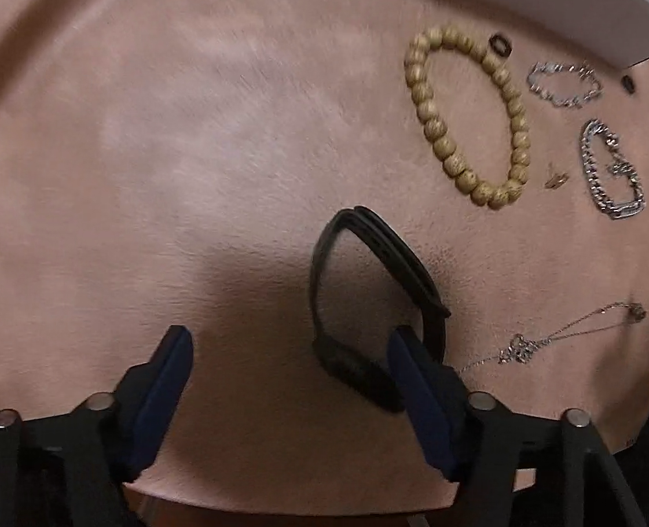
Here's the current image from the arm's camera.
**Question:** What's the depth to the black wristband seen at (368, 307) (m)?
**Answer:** That's 0.119 m.

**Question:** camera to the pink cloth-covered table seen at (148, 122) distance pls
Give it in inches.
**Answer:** Approximately 4.2 in.

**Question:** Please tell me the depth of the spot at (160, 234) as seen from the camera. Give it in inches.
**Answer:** Its depth is about 4.3 in.

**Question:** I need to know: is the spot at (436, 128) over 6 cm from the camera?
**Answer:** Yes.

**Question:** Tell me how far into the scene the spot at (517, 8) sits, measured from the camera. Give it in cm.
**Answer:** Roughly 11.8 cm.

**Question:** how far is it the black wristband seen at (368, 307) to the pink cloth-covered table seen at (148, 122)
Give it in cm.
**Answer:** Estimated: 10.0 cm.

